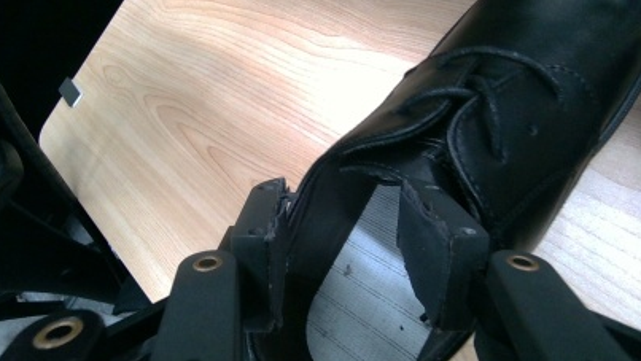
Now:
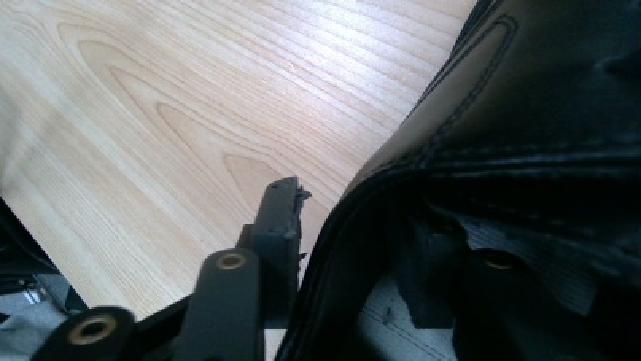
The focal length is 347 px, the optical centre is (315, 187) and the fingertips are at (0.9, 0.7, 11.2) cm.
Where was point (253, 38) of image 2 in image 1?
[276, 104]
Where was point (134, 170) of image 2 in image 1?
[188, 193]
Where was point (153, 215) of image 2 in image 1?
[199, 224]
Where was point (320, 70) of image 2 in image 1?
[318, 124]
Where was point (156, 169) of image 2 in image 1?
[204, 191]
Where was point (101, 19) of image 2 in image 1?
[174, 92]
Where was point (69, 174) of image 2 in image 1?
[140, 195]
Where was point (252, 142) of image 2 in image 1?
[270, 171]
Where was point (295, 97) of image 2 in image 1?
[301, 142]
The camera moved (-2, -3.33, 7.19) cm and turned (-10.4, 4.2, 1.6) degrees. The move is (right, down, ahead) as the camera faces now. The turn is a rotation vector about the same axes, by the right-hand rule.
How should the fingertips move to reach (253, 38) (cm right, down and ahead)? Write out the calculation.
Match in image 1: (276, 104)
Lens distortion: small
With the camera's turn undone = (276, 104) rotated by (10.4, -4.2, -1.6) degrees = (243, 34)
Parallax in x = 243 − 253 = -10 px
Pixels from centre = 243 − 315 = -72 px
Depth = (focal length × move right − pixels from centre × move ahead) / parallax = (347 × (-2) − (-72) × 7.19) / (-10) = (-694 − (-517.68)) / (-10) = -176.32 / (-10) = 17.6 cm
Right of the camera = (x − centre x) × depth / focal length = (253 − 315) × 17.6 / 347 = -3.1 cm
Down from the camera = (y − centre y) × depth / focal length = (38 − 187) × 17.6 / 347 = -7.6 cm
From the fingertips = (right, down, depth) − fingertips = (-3.1, -7.6, 17.6) − (0.9, 0.7, 11.2) = (-4.0, -8.3, 6.4) cm
Is that point where the fingertips would close? no
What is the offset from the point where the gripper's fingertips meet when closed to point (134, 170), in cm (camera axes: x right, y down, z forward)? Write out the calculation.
Match in image 1: (188, 193)
Lens distortion: small
With the camera's turn undone = (188, 193) rotated by (10.4, -4.2, -1.6) degrees = (156, 133)
Parallax in y = 133 − 170 = -37 px
Pixels from centre = 133 − 187 = -54 px
Depth = (focal length × move down − pixels from centre × move ahead) / parallax = (347 × (-3.33) − (-54) × 7.19) / (-37) = (-1155.51 − (-388.26)) / (-37) = -767.25 / (-37) = 20.7 cm
Right of the camera = (x − centre x) × depth / focal length = (134 − 315) × 20.7 / 347 = -10.8 cm
Down from the camera = (y − centre y) × depth / focal length = (170 − 187) × 20.7 / 347 = -1.0 cm
From the fingertips = (right, down, depth) − fingertips = (-10.8, -1.0, 20.7) − (0.9, 0.7, 11.2) = (-11.7, -1.7, 9.5) cm
Is that point where the fingertips would close? no
